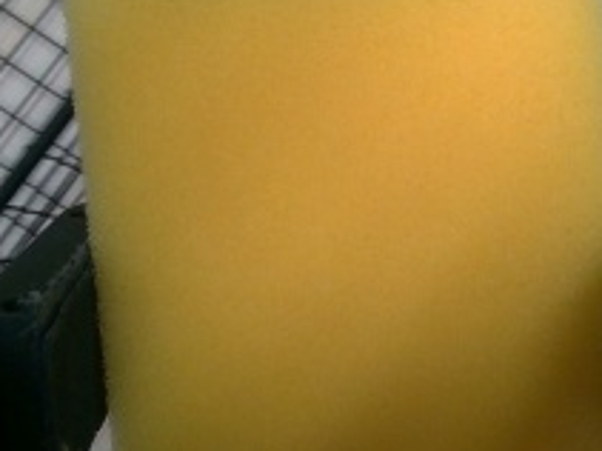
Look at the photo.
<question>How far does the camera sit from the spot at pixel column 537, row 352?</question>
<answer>72mm</answer>
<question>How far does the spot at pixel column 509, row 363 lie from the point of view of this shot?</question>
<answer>72mm</answer>
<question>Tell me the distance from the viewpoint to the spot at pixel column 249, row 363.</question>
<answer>71mm</answer>
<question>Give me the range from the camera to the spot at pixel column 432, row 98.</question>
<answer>67mm</answer>
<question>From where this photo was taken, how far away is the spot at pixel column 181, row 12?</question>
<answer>66mm</answer>
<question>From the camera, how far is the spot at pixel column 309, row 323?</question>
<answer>70mm</answer>
